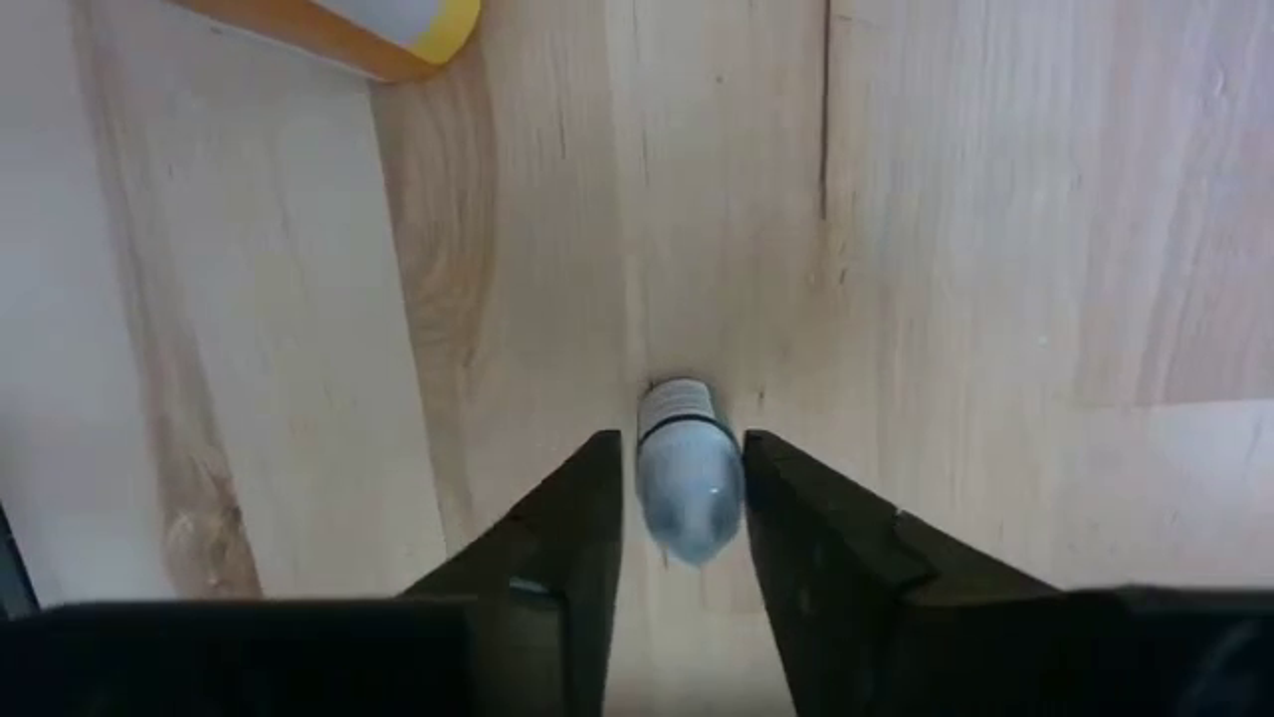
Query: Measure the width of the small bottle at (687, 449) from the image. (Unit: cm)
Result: approximately 1.7 cm
